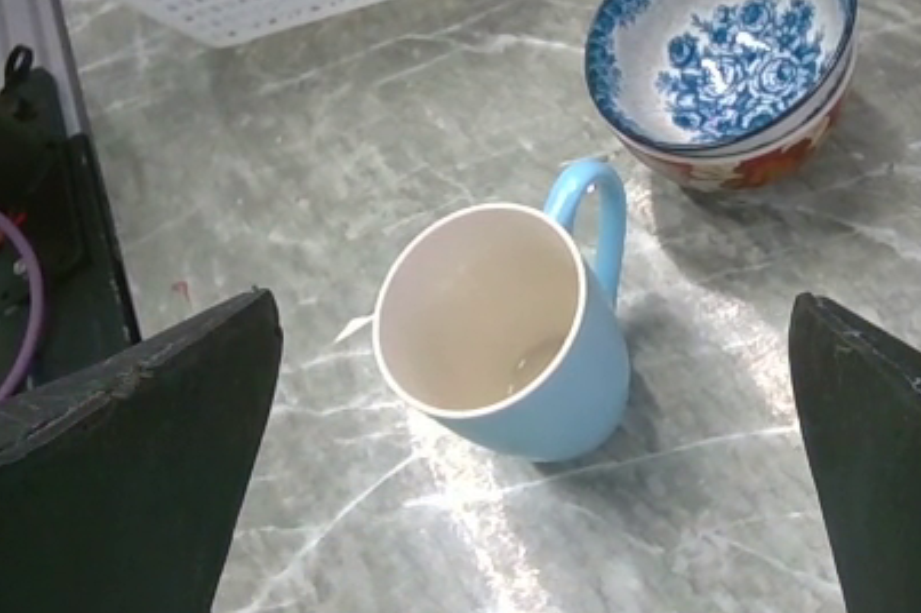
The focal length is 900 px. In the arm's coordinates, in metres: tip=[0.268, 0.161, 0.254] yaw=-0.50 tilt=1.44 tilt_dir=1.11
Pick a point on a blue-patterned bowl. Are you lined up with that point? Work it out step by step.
Blue-patterned bowl: at (723, 26)
Spot straight below the gripper: (746, 571)
Error right in the picture ~ 0.020 m (as if seen from straight overhead; perspective puts the point's pixel left of the landing spot)
Error up in the picture ~ 0.235 m
Picture right, in the arm's axes = (cos(yaw), sin(yaw)) = (cos(-0.50), sin(-0.50)) = (0.878, -0.479)
Picture up, in the arm's axes = (-sin(yaw), cos(yaw)) = (0.479, 0.878)
Move = error right * picture right + error up * picture up = 0.020 * (0.878, -0.479) + 0.235 * (0.479, 0.878) = (0.130, 0.197) m
Goal = tip + move = (0.268, 0.161) + (0.130, 0.197) = (0.398, 0.358) m
Distance to move = sqrt(0.130**2 + 0.197**2) = 0.236 m
Lined up (within 0.02 m)? 0.236 >= 0.02, so no
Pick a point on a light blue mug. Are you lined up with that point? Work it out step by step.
Light blue mug: at (494, 332)
Spot straight below the gripper: (746, 571)
Error right in the picture ~ -0.092 m
Error up in the picture ~ 0.095 m
Picture right, in the arm's axes = (cos(yaw), sin(yaw)) = (cos(-0.50), sin(-0.50)) = (0.878, -0.479)
Picture up, in the arm's axes = (-sin(yaw), cos(yaw)) = (0.479, 0.878)
Move = error right * picture right + error up * picture up = -0.092 * (0.878, -0.479) + 0.095 * (0.479, 0.878) = (-0.035, 0.127) m
Goal = tip + move = (0.268, 0.161) + (-0.035, 0.127) = (0.233, 0.288) m
Distance to move = sqrt((-0.035)**2 + 0.127**2) = 0.132 m
Lined up (within 0.02 m)? 0.132 >= 0.02, so no
